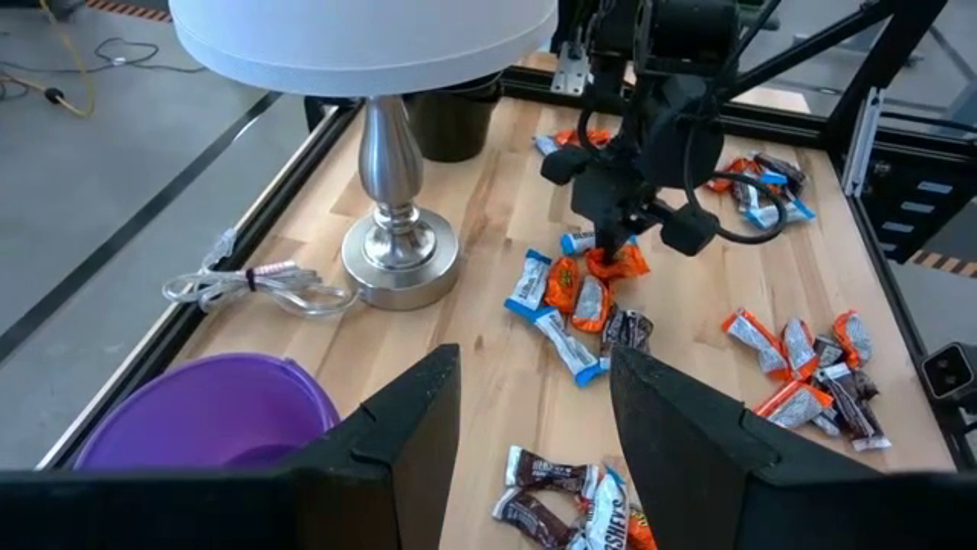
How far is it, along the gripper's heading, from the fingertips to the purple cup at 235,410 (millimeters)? 226 millimeters
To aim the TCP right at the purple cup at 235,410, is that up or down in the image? Down
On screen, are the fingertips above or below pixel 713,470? Above
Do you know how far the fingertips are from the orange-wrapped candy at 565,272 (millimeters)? 444 millimeters
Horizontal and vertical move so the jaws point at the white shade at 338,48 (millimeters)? 90 millimeters left; 81 millimeters up
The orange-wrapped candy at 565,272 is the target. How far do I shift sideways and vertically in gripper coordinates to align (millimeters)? 68 millimeters right; 124 millimeters down
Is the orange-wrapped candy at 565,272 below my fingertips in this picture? No
